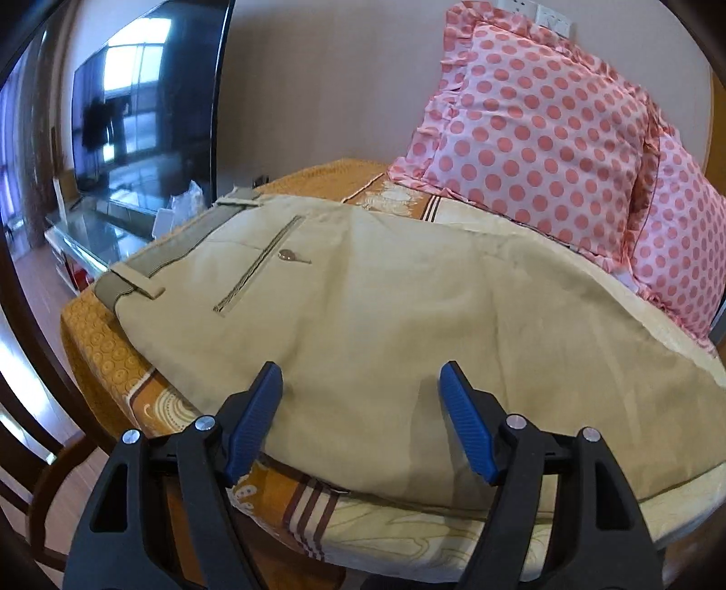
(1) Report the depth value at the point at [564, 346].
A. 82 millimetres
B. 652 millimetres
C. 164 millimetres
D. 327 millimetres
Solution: C
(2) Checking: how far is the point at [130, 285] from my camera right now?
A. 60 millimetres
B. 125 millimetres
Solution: B
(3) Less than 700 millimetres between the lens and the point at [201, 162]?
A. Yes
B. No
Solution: A
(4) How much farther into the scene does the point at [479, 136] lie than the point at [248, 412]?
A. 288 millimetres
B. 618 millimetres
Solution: A
